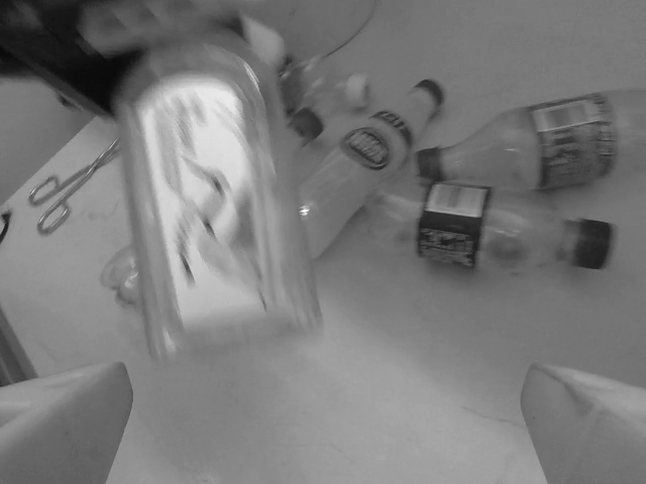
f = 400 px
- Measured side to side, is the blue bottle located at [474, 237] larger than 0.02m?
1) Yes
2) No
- 1
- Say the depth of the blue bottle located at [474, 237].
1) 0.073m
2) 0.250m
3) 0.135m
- 2
